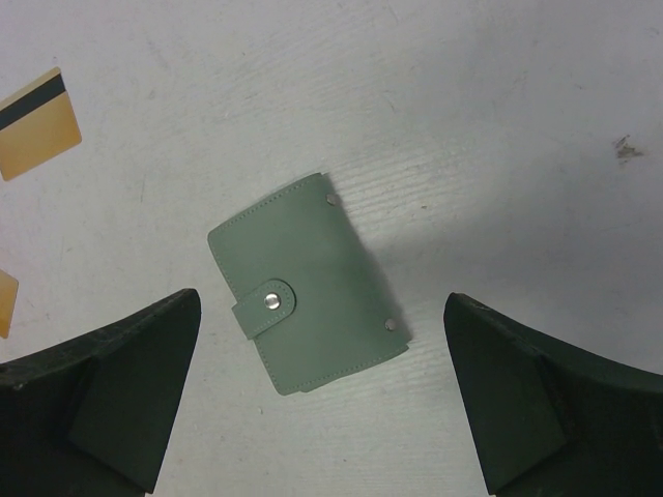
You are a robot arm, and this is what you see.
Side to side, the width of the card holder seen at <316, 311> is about 84 mm.
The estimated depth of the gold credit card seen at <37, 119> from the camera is 285 mm.
